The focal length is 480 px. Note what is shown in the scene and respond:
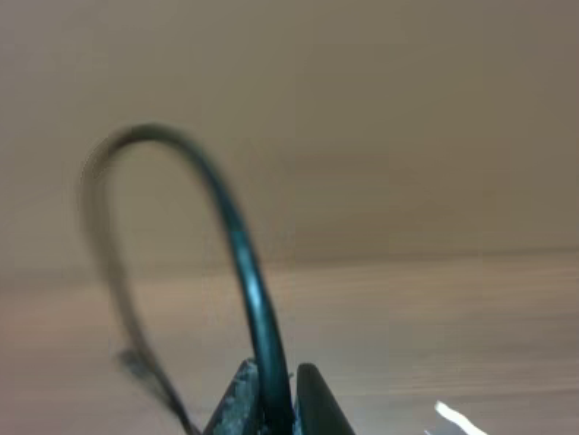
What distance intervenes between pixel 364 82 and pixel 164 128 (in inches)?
7.29

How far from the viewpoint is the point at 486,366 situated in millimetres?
494

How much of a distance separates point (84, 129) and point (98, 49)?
0.284 feet

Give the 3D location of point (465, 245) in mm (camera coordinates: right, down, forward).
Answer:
(217, 34, 584)

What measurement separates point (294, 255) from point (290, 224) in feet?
0.187

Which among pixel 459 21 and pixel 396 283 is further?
pixel 396 283

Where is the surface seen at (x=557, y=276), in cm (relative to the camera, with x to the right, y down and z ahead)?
(31.9, 6.9, 56.0)

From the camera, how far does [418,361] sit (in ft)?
1.643

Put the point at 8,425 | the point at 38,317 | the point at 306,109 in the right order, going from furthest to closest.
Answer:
the point at 38,317 → the point at 8,425 → the point at 306,109

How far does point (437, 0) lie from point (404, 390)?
362 millimetres

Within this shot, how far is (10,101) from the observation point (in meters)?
0.408

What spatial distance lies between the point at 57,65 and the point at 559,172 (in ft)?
1.620

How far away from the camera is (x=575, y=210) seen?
0.545 meters

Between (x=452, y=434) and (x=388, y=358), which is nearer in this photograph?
(x=452, y=434)

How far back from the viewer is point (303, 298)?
0.558 m

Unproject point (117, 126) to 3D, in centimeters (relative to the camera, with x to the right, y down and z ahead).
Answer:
(-15.7, -8.3, 43.2)

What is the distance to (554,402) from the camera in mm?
466

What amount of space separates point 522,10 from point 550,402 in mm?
366

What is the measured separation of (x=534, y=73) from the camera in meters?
0.407

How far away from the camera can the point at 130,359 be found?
0.518m

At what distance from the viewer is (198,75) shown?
0.397m

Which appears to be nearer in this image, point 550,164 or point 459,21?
point 459,21

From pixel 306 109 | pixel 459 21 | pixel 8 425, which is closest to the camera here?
pixel 459 21
